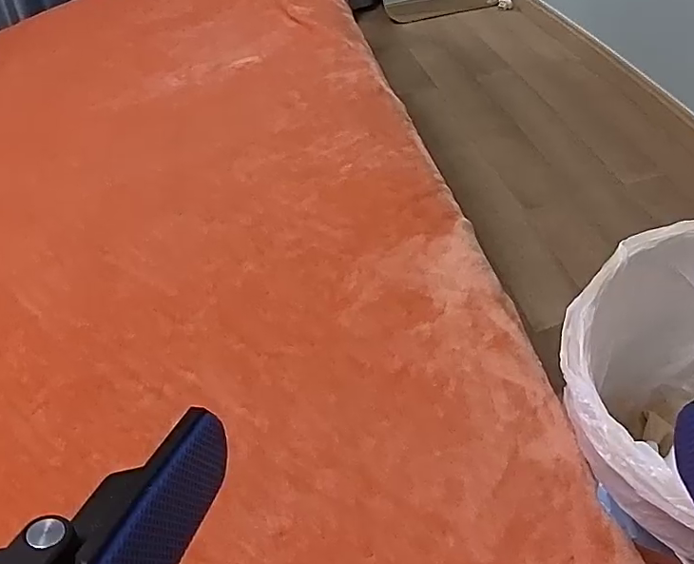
The distance from the surface at (12, 248) to the orange bed seen at (142, 239) is 18.5 cm.
The distance separating the surface at (50, 163) and the surface at (291, 43) is roughly 37.5 cm.
From the lens, the orange bed seen at (142, 239) is about 53.5 cm away.
Checking the surface at (262, 227) against the surface at (291, 43), the farther from the camera turns out to be the surface at (291, 43).
